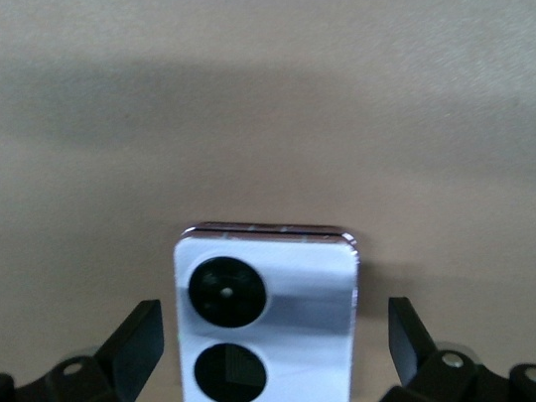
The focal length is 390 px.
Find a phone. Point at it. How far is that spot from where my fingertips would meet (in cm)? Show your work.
Where the fingertips would meet: pixel (275, 305), depth ≈ 16.4 cm
Phone: pixel (266, 292), depth ≈ 15.1 cm
Forward = object depth - fingertip depth = 15.1 - 16.4 = -1.3 cm
Right of the fingertips ≈ -0.3 cm
Down from the fingertips ≈ -1.0 cm
Total distance = √(forward² + right² + down²) = √((-1.3)² + (-0.3)² + (-1.0)²) = 1.7 cm
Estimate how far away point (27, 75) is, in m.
0.151
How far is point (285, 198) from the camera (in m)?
0.158
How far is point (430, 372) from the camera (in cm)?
9.9
